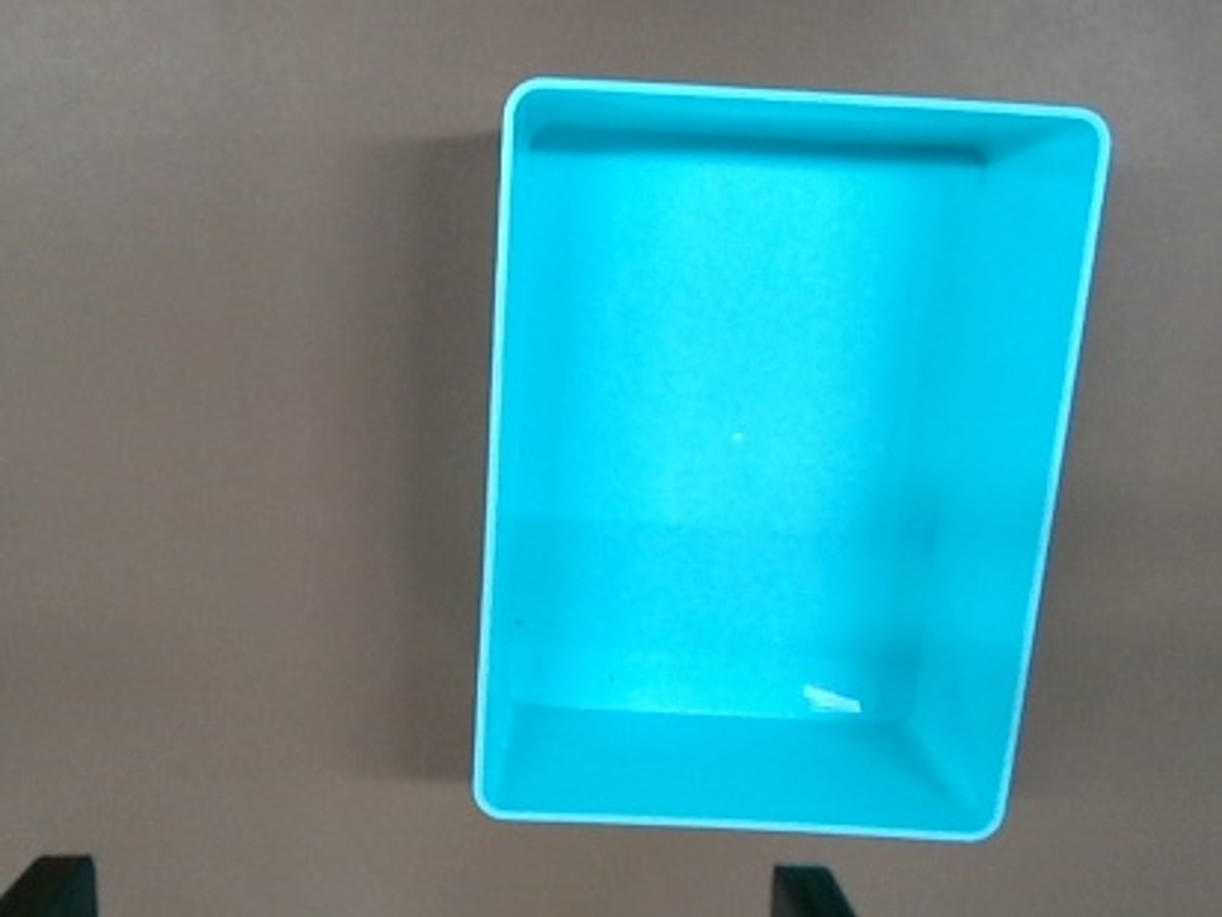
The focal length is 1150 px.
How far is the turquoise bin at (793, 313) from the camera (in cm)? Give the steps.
True size ≈ 26.1 cm
Edges: (490, 446), (1056, 474)
Size in pixels = √((1056 - 490)² + (474 - 446)²) = 567 px
Distance from the camera = focal length × true size / size in pixels = 1150 × 26.1 / 567 = 52.9 cm
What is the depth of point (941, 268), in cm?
55.5
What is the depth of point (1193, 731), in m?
0.605
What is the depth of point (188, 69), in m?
0.536
